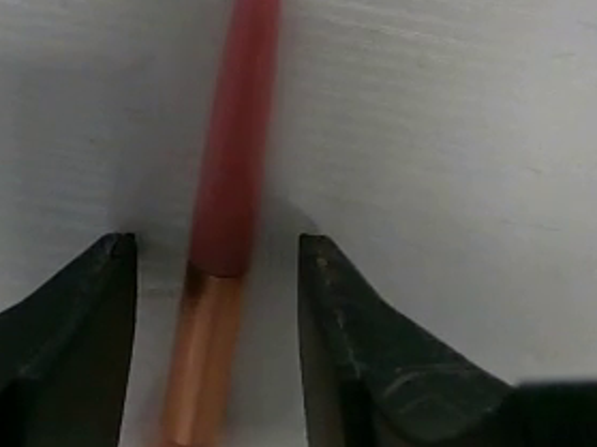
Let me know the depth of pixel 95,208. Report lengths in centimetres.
14 cm
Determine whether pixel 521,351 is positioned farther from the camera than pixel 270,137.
yes
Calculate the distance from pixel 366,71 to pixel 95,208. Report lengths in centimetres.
5 cm
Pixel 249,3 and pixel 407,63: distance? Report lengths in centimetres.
3 cm
